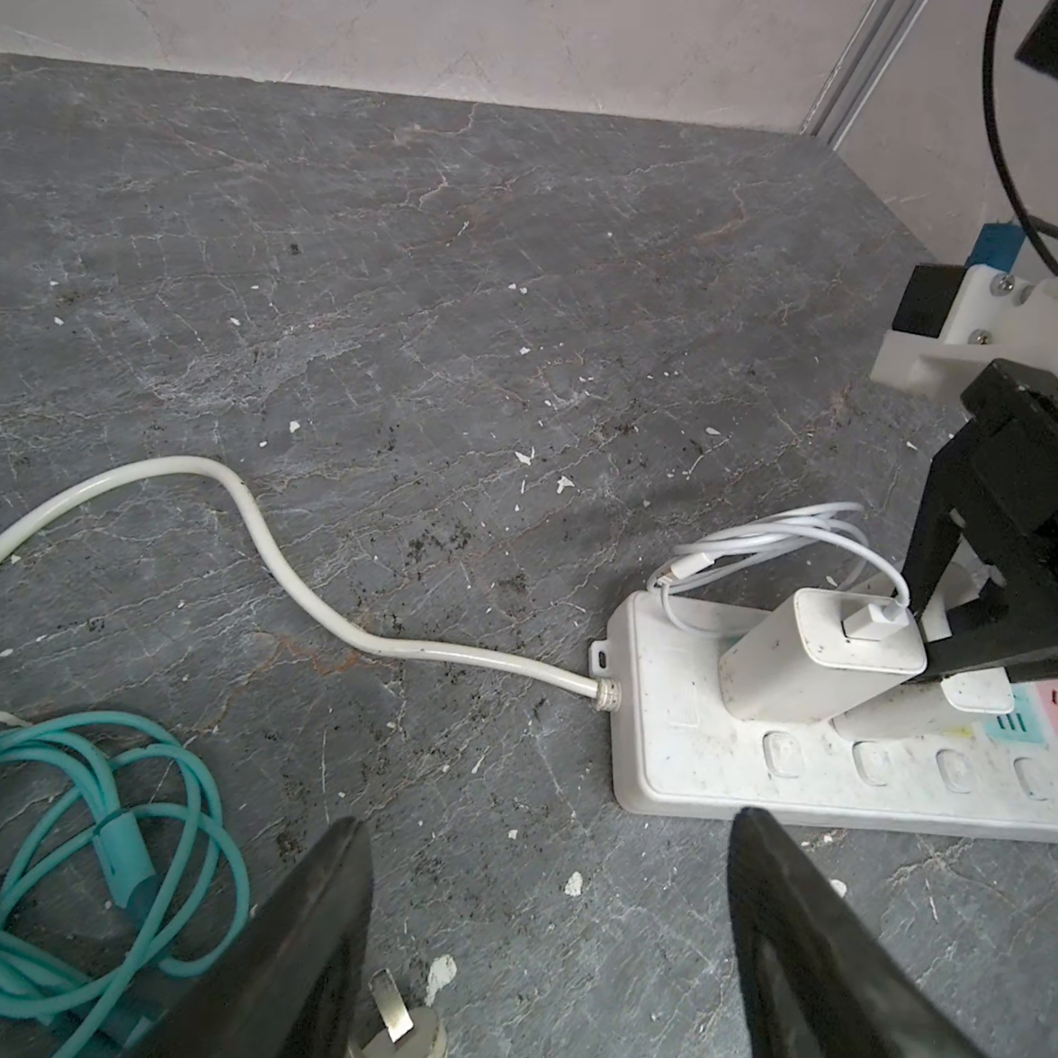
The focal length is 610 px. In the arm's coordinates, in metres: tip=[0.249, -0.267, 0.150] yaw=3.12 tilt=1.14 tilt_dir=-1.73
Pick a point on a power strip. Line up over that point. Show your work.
Power strip: at (982, 781)
Where the gripper would land: (438, 938)
Error right in the picture ~ 0.221 m
Error up in the picture ~ 0.054 m
Picture right, in the arm's axes = (cos(yaw), sin(yaw)) = (cos(3.12), sin(3.12)) = (-1.000, 0.022)
Picture up, in the arm's axes = (-sin(yaw), cos(yaw)) = (-0.022, -1.000)
Move = error right * picture right + error up * picture up = 0.221 * (-1.000, 0.022) + 0.054 * (-0.022, -1.000) = (-0.222, -0.049) m
Target = tip + move = (0.249, -0.267) + (-0.222, -0.049) = (0.027, -0.316) m
Length of the move = sqrt((-0.222)**2 + (-0.049)**2) = 0.227 m
Lined up before moving (within 0.02 m)? 0.227 >= 0.02, so no
